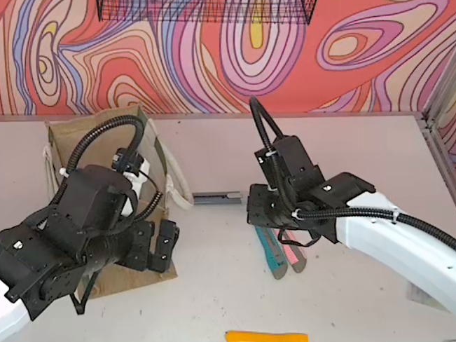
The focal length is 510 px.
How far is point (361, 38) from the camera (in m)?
1.111
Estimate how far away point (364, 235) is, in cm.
58.2
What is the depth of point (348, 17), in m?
1.069
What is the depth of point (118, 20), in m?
1.079
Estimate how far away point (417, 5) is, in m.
1.049
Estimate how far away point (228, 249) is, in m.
1.002
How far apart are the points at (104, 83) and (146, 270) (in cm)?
65.2
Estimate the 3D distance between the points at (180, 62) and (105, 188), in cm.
67.9
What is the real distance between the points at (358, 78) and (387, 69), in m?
0.064
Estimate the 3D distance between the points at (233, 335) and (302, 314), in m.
0.133
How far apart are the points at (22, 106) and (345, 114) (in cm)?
79.3
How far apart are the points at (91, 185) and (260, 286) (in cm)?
53.2
